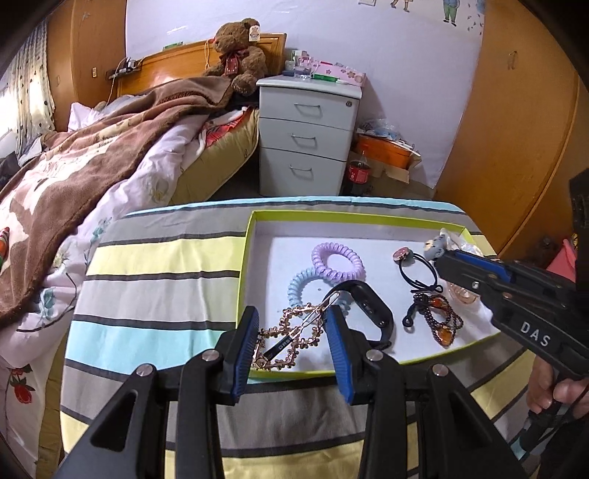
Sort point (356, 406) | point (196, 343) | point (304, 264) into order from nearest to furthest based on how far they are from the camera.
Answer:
point (356, 406), point (196, 343), point (304, 264)

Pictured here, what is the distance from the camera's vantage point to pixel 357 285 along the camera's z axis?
0.593ft

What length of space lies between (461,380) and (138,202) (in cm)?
58.7

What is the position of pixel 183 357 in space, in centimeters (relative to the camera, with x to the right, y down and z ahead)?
(-8.5, 8.2, 15.1)

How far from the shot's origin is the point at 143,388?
5.4cm

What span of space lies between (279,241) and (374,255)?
4.12 inches

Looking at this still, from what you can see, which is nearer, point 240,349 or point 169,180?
point 240,349

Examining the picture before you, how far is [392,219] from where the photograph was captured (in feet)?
0.768

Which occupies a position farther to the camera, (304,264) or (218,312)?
(304,264)

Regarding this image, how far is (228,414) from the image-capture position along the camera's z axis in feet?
0.420

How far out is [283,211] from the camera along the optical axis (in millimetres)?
222

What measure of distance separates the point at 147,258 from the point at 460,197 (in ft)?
4.028

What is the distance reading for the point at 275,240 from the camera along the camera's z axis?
23.7 centimetres

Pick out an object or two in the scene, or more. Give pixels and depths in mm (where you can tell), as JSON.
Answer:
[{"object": "pale blue coil hair tie", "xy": [302, 282]}, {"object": "slim hair clip", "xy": [324, 307]}, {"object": "green-rimmed tray", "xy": [246, 258], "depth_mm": 190}, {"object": "gold chain", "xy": [294, 324]}, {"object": "striped cloth", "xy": [154, 265], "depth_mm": 205}, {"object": "round pink button", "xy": [402, 254], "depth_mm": 223}]

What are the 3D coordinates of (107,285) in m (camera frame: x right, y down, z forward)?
(-0.196, 0.034, 0.182)

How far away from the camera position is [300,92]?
0.692 m

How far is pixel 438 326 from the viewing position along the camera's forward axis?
0.173m

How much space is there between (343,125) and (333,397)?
87.3 centimetres
